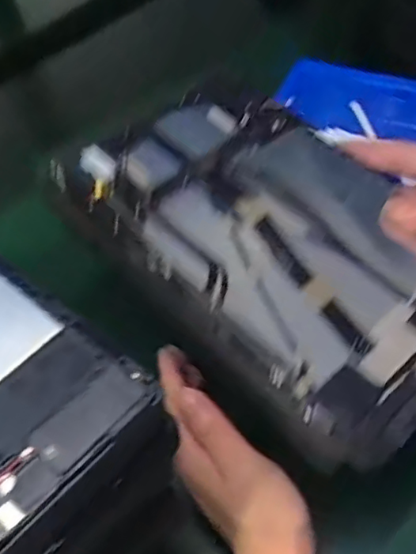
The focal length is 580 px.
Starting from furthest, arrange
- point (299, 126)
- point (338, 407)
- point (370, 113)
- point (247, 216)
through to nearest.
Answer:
point (370, 113) > point (299, 126) > point (247, 216) > point (338, 407)

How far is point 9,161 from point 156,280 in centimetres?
58.6

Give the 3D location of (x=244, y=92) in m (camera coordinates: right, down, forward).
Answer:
(0.050, -0.240, 0.810)

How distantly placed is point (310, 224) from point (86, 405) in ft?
0.625

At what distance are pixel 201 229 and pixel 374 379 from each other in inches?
4.84

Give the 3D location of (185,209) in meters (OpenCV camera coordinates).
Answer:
(-0.012, -0.036, 0.329)

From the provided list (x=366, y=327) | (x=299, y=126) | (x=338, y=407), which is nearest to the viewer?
(x=338, y=407)

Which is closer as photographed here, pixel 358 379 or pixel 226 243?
pixel 358 379

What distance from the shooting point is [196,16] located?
0.741 m

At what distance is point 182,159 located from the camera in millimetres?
360

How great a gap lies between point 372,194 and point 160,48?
21.34 inches

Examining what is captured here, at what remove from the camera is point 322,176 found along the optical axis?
1.169 ft

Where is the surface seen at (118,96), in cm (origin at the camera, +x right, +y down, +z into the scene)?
(-13.1, -25.9, 89.2)

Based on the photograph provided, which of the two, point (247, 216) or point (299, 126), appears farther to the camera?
point (299, 126)

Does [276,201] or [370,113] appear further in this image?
[370,113]

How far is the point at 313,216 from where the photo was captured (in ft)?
1.088

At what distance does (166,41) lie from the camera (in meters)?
0.791

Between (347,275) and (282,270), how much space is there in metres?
0.035

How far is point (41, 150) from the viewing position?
847mm

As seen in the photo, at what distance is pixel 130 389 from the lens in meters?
0.182

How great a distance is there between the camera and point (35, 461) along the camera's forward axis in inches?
6.71

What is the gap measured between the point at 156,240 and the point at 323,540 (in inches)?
8.93
